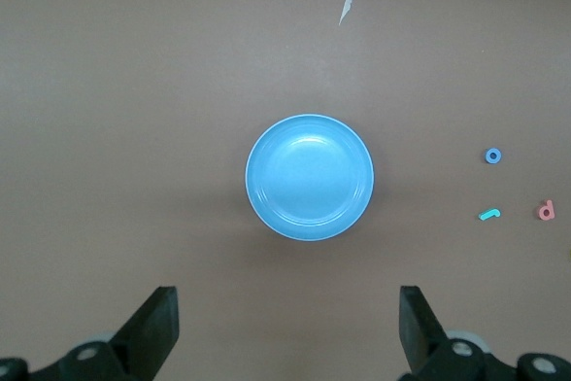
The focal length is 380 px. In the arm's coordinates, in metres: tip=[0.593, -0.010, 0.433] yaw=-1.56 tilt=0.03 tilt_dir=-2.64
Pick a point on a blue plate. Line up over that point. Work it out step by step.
Blue plate: at (309, 167)
Spot straight below the gripper: (303, 159)
Offset right in the image ≈ 0.009 m
Offset up in the image ≈ -0.014 m
Image right, in the arm's axes = (cos(yaw), sin(yaw)) = (cos(-1.56), sin(-1.56)) = (0.011, -1.000)
Image up, in the arm's axes = (-sin(yaw), cos(yaw)) = (1.000, 0.011)
Move = offset right × image right + offset up × image up = 0.009 × (0.011, -1.000) + (-0.014) × (1.000, 0.011) = (-0.014, -0.009) m
New position = tip + move = (0.593, -0.010) + (-0.014, -0.009) = (0.579, -0.019) m
Length of the move = √((-0.014)² + (-0.009)²) = 0.017 m
Lined up already (within 0.02 m)? 0.017 < 0.02, so yes
